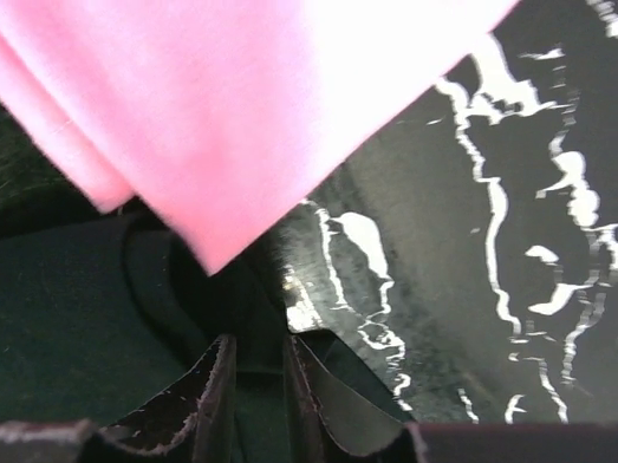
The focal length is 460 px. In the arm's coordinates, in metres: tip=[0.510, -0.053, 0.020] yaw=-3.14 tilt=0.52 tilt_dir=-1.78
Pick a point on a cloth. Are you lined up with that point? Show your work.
Cloth: pixel (215, 111)
Where the gripper would land: (256, 341)
Gap right in the picture ≈ -0.011 m
Gap up in the picture ≈ 0.071 m
Picture right, in the arm's axes = (cos(yaw), sin(yaw)) = (cos(-3.14), sin(-3.14)) = (-1.000, -0.002)
Picture up, in the arm's axes = (-sin(yaw), cos(yaw)) = (0.002, -1.000)
Move = gap right × picture right + gap up × picture up = -0.011 × (-1.000, -0.002) + 0.071 × (0.002, -1.000) = (0.011, -0.071) m
New position = tip + move = (0.510, -0.053) + (0.011, -0.071) = (0.521, -0.124) m
Distance to move = √(0.011² + (-0.071)²) = 0.072 m
Lined up (within 0.02 m)? 0.072 ≥ 0.02, so no
